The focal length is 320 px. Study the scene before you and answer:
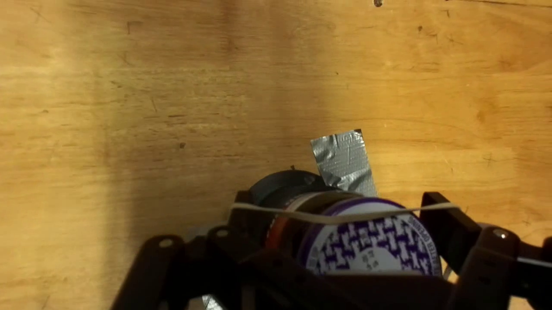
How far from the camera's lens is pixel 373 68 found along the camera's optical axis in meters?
0.294

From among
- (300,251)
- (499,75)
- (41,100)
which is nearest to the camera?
(300,251)

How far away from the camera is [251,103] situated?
0.266 m

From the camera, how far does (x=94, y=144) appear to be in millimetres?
237

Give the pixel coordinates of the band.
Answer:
(330, 219)

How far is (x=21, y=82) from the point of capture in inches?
9.11

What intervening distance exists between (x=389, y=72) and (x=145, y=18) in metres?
0.218

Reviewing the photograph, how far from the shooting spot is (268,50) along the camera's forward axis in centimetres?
27.4

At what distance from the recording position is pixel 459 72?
12.40 inches

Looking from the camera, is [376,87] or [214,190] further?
[376,87]

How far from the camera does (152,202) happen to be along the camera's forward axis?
0.796 feet

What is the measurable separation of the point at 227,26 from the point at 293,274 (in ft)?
0.775

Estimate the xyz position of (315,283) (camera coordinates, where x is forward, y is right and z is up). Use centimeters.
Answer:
(8.1, 1.0, -3.3)

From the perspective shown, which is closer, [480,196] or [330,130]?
[330,130]

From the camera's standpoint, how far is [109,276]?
0.760 ft

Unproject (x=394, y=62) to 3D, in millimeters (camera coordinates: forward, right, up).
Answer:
(300, 111, 90)

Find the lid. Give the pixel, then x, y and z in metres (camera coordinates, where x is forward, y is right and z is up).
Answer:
(374, 241), at (0.137, 0.042, -0.037)

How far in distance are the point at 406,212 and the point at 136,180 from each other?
19.3 centimetres

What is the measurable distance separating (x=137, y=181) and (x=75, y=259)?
0.227 feet
